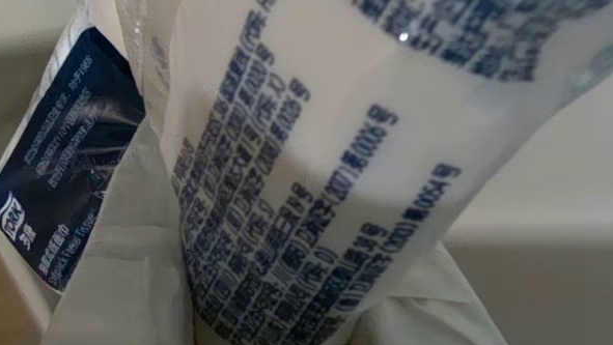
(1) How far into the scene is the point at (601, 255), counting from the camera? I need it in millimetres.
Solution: 469 mm.
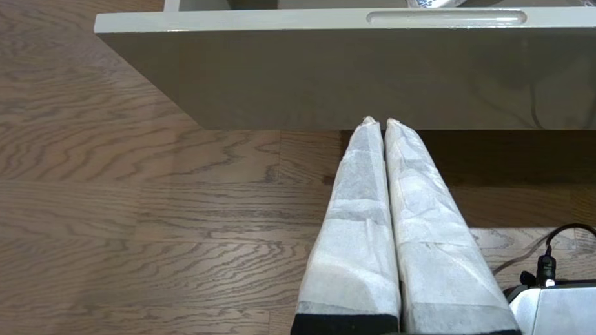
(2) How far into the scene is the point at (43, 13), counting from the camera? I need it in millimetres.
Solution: 1158 mm.
